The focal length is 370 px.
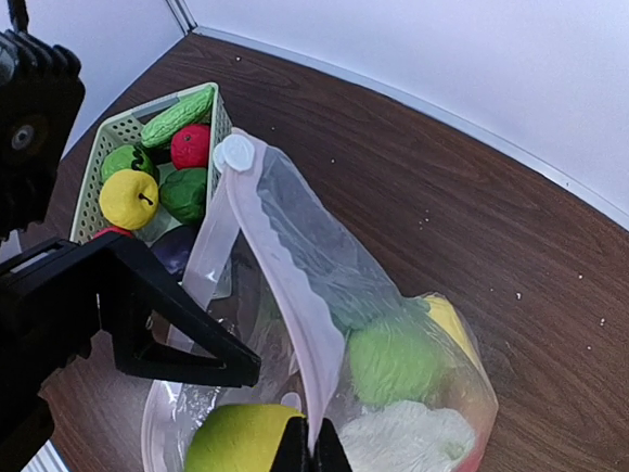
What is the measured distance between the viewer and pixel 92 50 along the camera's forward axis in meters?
0.59

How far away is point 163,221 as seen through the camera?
475mm

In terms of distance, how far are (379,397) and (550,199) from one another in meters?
0.33

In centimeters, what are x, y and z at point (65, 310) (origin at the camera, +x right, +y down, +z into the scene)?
(-9.6, 2.9, 11.8)

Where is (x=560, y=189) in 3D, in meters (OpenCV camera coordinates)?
(0.313, -0.060, 0.395)

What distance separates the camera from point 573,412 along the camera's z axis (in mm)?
292

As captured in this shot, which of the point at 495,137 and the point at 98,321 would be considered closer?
the point at 98,321

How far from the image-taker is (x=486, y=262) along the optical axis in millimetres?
379

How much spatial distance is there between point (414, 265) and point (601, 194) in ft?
0.94

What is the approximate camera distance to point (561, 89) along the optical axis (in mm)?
325

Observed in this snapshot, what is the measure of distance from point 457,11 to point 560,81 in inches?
5.48

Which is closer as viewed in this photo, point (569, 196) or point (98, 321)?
point (98, 321)

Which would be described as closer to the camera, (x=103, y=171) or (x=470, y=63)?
(x=470, y=63)

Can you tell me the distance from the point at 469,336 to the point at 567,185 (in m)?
0.25

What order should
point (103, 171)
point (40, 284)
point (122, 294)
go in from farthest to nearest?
point (103, 171) → point (122, 294) → point (40, 284)

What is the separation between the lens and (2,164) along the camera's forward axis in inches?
2.63

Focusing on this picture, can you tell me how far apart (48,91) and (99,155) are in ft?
1.59

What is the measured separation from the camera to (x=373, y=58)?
1.625ft

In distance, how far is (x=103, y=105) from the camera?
67.4cm

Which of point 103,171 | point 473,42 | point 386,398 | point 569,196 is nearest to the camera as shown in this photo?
point 386,398

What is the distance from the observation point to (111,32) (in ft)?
1.96

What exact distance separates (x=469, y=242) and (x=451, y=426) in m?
0.23

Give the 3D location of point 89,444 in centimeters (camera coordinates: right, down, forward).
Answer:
(-29.5, 27.4, 36.7)
